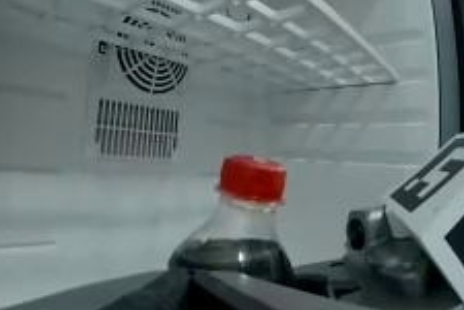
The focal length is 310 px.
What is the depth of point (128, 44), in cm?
26.0
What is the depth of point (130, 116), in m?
0.28
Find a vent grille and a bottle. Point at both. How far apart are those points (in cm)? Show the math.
Vent grille: at (130, 131), depth ≈ 27.7 cm
Bottle: at (240, 238), depth ≈ 15.8 cm
Gap in the image plane ≈ 9.7 cm
Depth gap = 27.7 - 15.8 = 11.9 cm
Distance = sqrt(gap in the image plane^2 + depth gap^2) = sqrt(9.7^2 + 11.9^2) = 15.4 cm
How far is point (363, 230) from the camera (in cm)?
14.9
